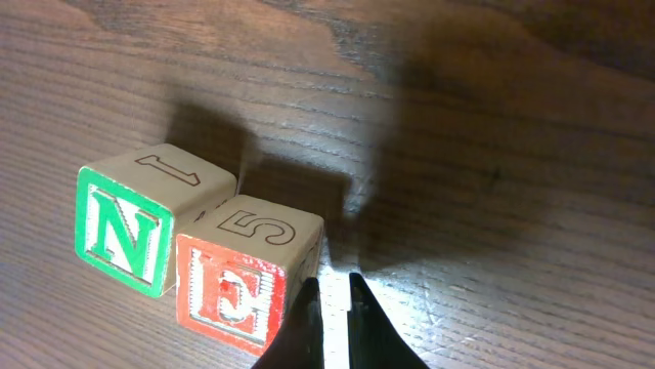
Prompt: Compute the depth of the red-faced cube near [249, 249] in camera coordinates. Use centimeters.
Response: 8.0

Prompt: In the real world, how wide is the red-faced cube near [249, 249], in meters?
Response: 0.032

